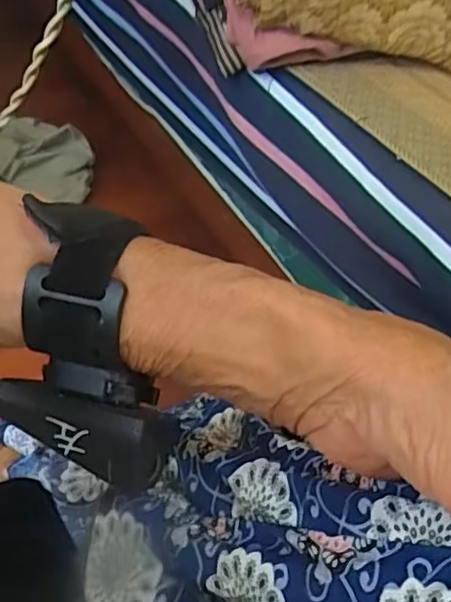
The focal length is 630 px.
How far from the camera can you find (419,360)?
181 millimetres

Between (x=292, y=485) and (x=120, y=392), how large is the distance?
75 mm

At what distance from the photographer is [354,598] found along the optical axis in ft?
0.67

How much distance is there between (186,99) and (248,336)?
0.63 meters

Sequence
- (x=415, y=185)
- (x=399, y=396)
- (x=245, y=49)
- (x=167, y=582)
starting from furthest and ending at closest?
(x=245, y=49), (x=415, y=185), (x=167, y=582), (x=399, y=396)

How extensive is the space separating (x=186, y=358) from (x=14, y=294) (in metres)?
0.06

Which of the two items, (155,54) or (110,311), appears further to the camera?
(155,54)

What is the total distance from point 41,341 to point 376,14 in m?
0.45

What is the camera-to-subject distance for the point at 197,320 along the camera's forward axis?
209 millimetres

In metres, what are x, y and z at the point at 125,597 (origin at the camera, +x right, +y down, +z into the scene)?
(-0.043, 0.127, 0.264)

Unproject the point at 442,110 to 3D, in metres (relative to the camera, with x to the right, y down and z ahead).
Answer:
(0.188, -0.164, 0.547)

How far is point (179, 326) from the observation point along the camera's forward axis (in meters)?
0.21

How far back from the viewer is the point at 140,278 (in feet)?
0.69

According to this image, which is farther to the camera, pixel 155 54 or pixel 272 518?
pixel 155 54

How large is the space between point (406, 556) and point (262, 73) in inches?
18.66

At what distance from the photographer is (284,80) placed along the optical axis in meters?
0.57

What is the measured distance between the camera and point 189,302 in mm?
209

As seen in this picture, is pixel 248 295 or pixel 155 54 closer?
pixel 248 295

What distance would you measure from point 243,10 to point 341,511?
1.427ft

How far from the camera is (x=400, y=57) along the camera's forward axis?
1.856 feet

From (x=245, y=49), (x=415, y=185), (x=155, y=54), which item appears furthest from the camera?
(x=155, y=54)

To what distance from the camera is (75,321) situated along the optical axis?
0.21 meters

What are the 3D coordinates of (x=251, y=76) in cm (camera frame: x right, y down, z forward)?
(2.4, -20.6, 58.4)
